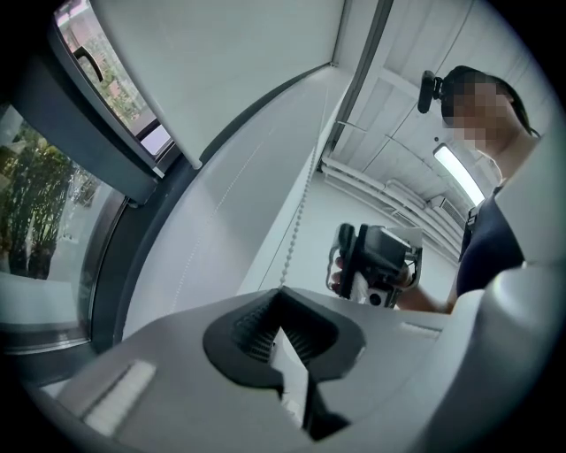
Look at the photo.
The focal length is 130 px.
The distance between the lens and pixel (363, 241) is 11 cm.
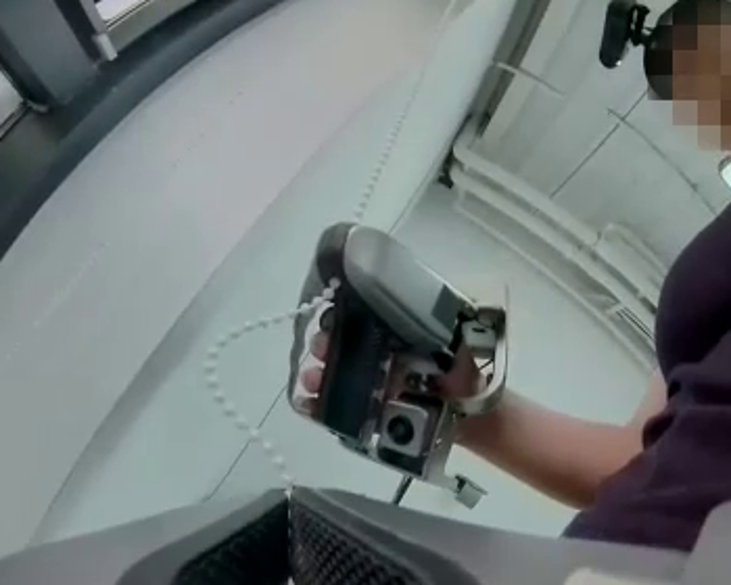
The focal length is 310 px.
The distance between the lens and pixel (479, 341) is 21 cm.
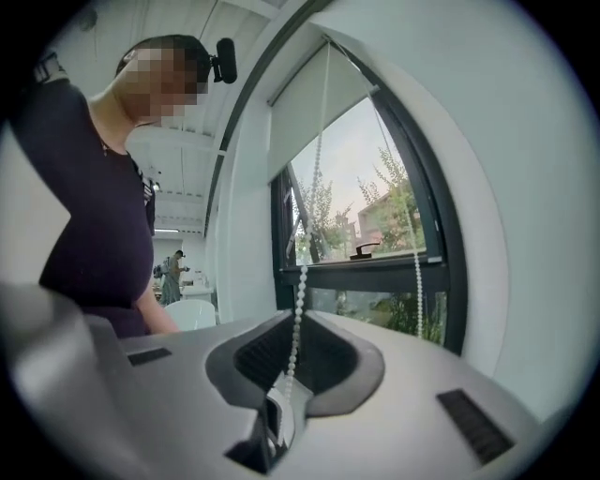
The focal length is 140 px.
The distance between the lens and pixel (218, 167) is 200 cm.
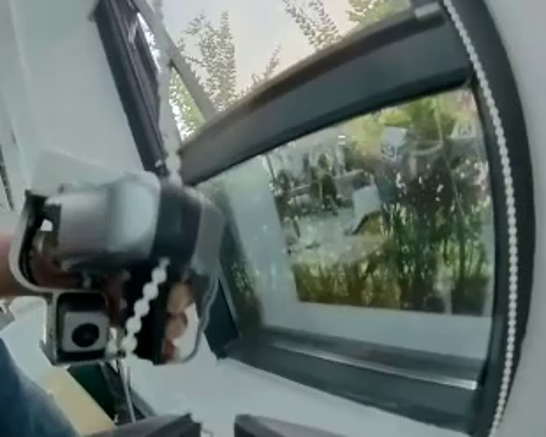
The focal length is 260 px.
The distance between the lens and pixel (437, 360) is 54 cm.
